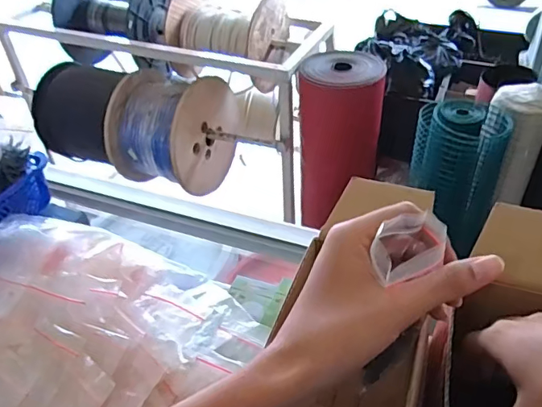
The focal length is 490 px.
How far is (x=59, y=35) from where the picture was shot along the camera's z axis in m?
1.58

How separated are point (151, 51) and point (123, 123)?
0.22m

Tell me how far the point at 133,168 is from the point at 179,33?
1.378ft

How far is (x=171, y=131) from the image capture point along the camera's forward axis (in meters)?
1.31

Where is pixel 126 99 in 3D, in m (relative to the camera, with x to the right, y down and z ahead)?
(-0.420, -0.303, 1.457)

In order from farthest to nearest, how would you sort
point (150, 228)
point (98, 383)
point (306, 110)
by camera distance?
point (306, 110) > point (150, 228) > point (98, 383)

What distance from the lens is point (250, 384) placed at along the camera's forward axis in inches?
8.61

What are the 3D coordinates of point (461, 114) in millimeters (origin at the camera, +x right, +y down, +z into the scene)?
(381, -178, 971)

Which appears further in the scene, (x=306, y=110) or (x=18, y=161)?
(x=306, y=110)

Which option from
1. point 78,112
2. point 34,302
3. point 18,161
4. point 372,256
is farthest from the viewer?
point 78,112

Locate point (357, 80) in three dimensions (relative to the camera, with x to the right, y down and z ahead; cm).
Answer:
(22.6, -31.7, 127.6)

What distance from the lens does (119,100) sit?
56.58 inches

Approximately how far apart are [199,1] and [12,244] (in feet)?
4.22

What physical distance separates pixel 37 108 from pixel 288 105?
0.79 m

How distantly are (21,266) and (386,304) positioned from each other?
320mm

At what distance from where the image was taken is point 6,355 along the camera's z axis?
350mm

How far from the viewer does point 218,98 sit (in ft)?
4.86

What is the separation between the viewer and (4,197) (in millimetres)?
460

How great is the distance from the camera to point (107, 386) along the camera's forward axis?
12.09 inches

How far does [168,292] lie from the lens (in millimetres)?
360

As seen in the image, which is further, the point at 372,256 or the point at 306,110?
the point at 306,110

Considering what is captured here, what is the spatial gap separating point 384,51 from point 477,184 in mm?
660

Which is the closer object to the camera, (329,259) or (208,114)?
(329,259)
